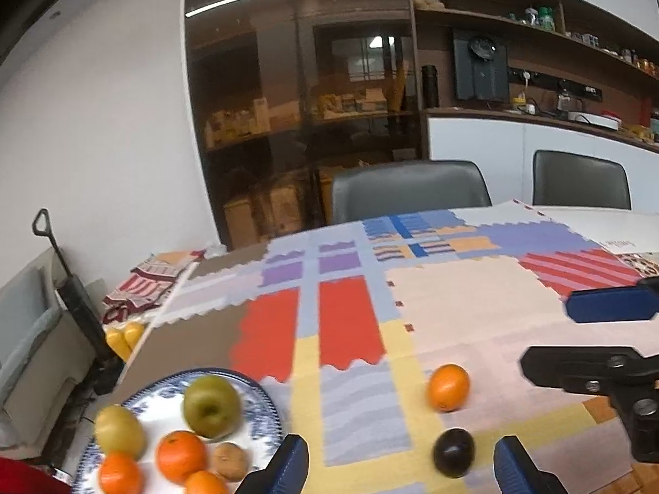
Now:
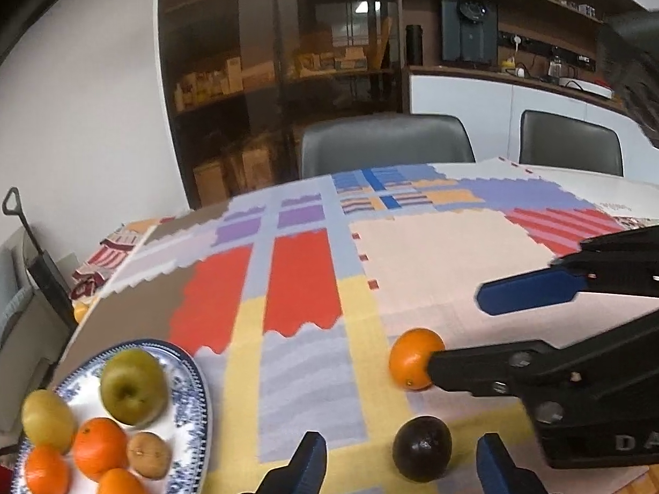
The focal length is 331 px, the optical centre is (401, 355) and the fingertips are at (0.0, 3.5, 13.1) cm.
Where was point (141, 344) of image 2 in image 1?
[209, 371]
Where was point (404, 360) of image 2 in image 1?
[439, 388]
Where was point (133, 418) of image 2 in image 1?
[213, 432]
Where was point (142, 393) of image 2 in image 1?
[224, 412]
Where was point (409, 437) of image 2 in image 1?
[442, 444]
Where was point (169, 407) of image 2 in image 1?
[243, 424]
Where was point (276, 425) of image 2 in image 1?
[339, 438]
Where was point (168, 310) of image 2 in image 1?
[225, 343]
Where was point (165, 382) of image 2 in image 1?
[238, 404]
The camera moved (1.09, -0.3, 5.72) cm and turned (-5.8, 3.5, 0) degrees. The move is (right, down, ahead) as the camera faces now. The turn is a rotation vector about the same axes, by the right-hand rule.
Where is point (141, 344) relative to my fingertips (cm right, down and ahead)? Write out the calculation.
In image 1: (209, 371)
Lens distortion: too large to triangulate
Estimated depth ≈ 20.2 cm
Right of the camera ≈ -20.5 cm
Down from the camera ≈ -0.9 cm
Offset = (right, down, depth) − fingertips = (-20.5, -0.9, 20.2) − (0.0, 3.5, 13.1) = (-20.5, -4.4, 7.1) cm
Would the fingertips close on that exact spot? no
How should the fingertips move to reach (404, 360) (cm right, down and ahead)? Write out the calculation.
In image 1: (439, 388)
Lens distortion: too large to triangulate
Estimated depth ≈ 17.2 cm
Right of the camera = (x − centre x) × depth ÷ focal length = (404 − 401) × 17.2 ÷ 331 = 0.2 cm
Down from the camera = (y − centre y) × depth ÷ focal length = (360 − 355) × 17.2 ÷ 331 = 0.3 cm
Offset = (right, down, depth) − fingertips = (0.2, 0.3, 17.2) − (0.0, 3.5, 13.1) = (0.2, -3.2, 4.1) cm
Would the fingertips close on that exact spot? no
